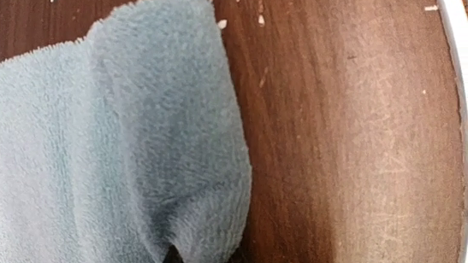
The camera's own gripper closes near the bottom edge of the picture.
Would the tool's pointing direction hit within 4 cm of the towel at (90, 153)?

No.

How far off is the towel at (90, 153) from whoever took this picture? (in centimetres) Tell me briefly.

It's 11.1 cm away.

